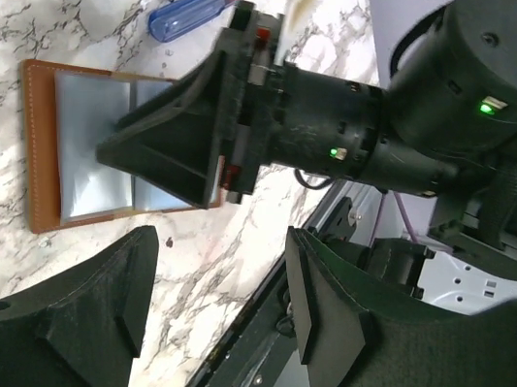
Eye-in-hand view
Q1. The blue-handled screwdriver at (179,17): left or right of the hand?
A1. Left

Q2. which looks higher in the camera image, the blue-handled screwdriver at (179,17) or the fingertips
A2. The blue-handled screwdriver at (179,17)

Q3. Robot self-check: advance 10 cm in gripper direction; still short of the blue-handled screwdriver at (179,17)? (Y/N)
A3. Y

